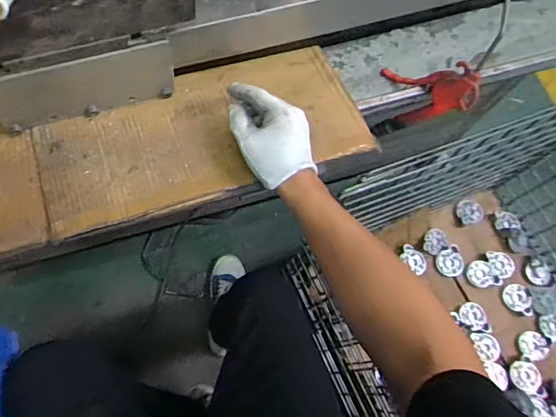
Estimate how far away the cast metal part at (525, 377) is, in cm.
116.8
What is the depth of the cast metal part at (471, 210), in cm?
134.1
